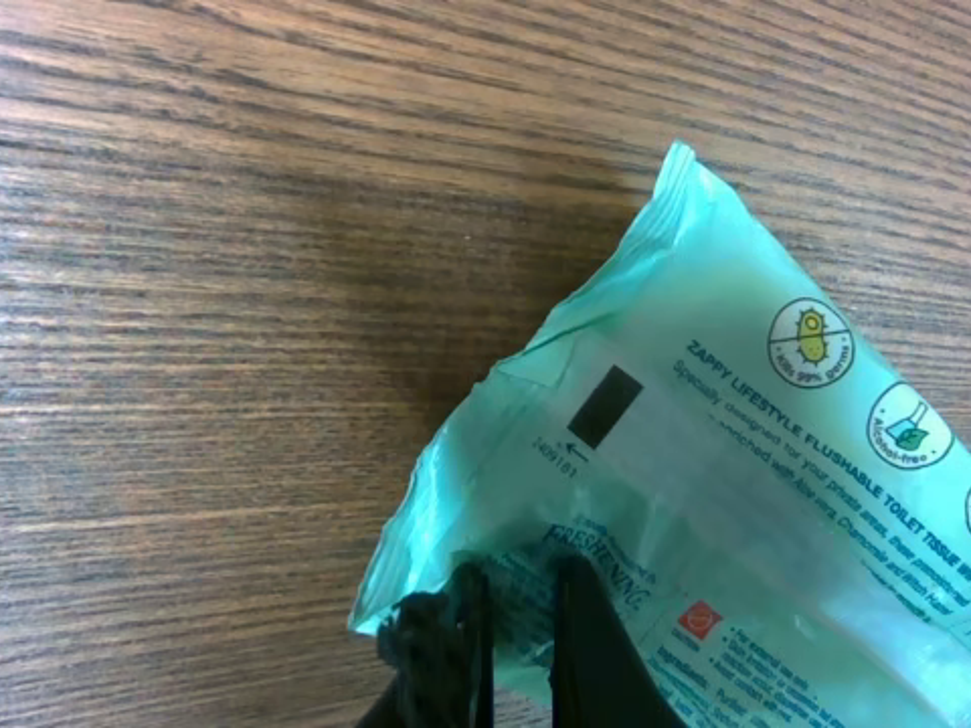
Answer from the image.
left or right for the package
Right
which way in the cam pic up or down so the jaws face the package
Up
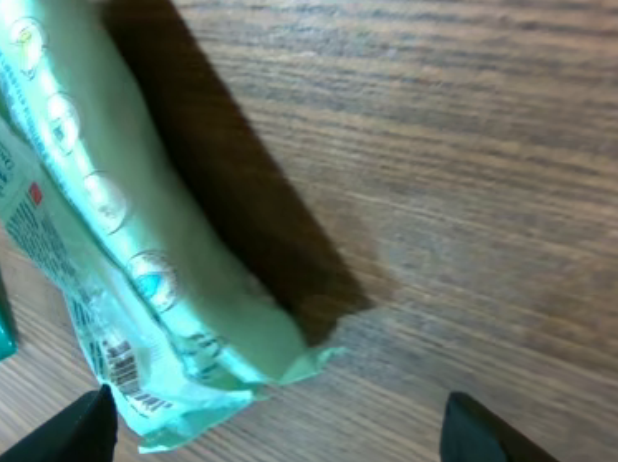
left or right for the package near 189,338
Left
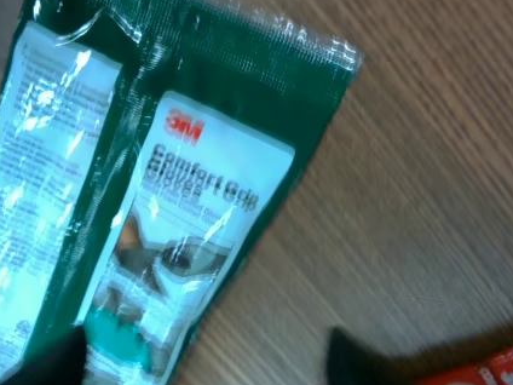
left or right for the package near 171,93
Left
